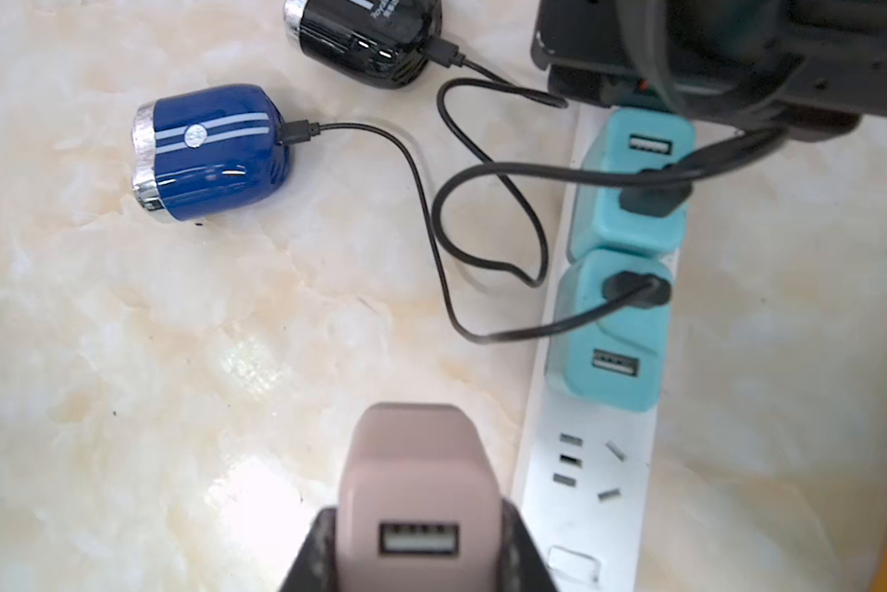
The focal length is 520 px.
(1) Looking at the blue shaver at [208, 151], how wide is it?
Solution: 6.6 cm
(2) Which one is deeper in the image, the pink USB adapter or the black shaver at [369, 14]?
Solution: the black shaver
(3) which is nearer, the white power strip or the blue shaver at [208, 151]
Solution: the white power strip
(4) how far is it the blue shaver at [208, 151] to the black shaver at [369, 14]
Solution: 9.1 cm
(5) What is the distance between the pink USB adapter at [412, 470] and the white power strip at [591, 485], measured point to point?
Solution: 12.2 cm
